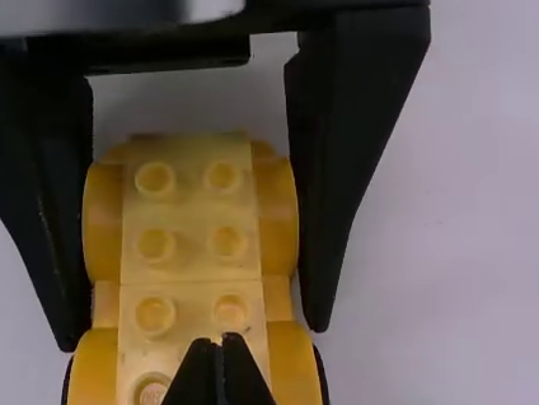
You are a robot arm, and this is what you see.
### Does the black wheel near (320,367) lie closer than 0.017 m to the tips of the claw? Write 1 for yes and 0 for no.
0

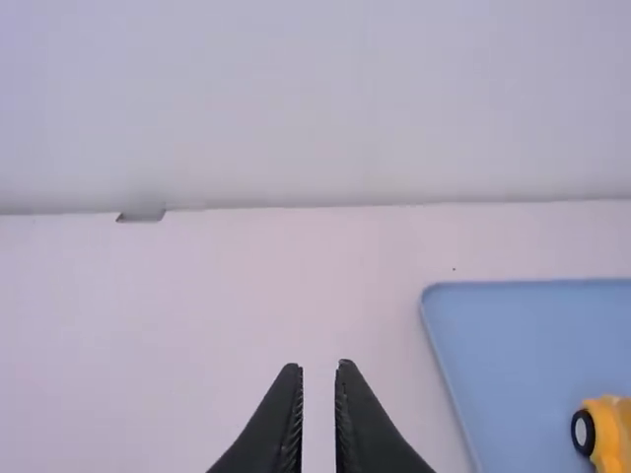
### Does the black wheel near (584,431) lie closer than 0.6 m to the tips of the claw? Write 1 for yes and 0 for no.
1

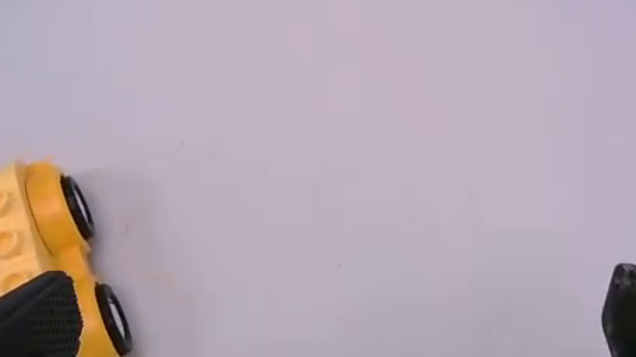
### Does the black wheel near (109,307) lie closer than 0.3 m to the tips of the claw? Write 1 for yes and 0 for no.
1

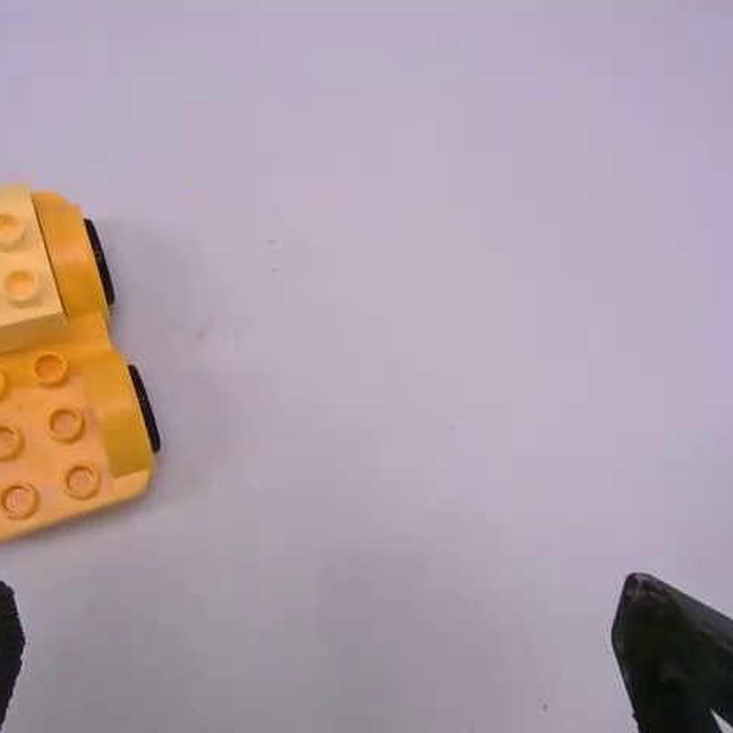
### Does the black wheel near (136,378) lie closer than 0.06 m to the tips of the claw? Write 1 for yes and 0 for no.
0

